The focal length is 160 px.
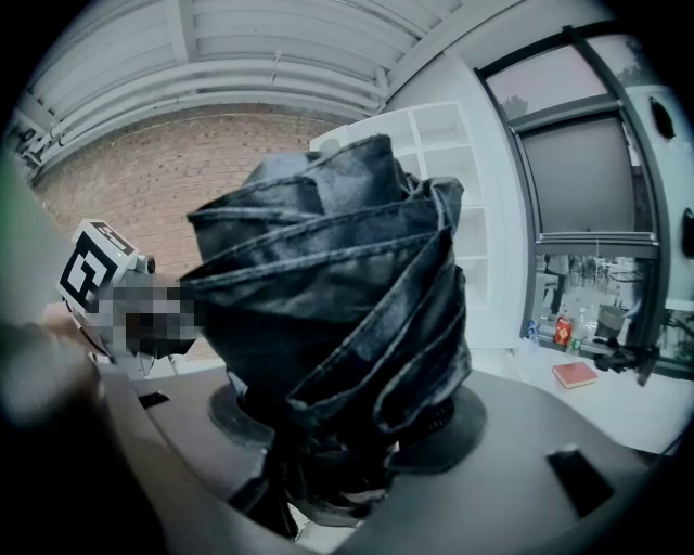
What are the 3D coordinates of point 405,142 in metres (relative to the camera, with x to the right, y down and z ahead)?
(0.386, -0.893, 0.895)

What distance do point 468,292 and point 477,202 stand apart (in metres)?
0.528

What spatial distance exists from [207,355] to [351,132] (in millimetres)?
1913

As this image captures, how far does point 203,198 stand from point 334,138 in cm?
101.6

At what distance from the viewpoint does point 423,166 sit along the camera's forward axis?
0.697 meters

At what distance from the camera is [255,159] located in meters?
1.018

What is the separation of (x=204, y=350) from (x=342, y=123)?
2.381m

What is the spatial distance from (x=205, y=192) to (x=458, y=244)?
1743 millimetres

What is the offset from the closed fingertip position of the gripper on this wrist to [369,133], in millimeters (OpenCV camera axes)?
(148, -977, 768)

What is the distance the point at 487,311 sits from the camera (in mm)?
613

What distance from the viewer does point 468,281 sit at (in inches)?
33.82

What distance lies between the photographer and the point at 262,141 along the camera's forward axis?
3.345ft

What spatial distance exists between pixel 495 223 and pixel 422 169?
0.446m

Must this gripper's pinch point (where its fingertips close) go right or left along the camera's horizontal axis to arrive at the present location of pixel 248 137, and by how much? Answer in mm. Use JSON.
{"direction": "left", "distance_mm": 789}

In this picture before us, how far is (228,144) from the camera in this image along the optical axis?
908 millimetres

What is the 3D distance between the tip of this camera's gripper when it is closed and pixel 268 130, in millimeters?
1684

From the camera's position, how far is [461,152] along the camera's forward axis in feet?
2.045

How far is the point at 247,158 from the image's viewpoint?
3.257 feet

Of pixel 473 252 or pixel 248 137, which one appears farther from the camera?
pixel 248 137

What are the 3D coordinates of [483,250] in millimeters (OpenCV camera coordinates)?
(677, -119, 679)

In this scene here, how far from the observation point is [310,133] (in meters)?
1.176

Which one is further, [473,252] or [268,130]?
[268,130]

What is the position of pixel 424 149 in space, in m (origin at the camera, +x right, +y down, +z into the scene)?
(0.394, -0.645, 0.673)
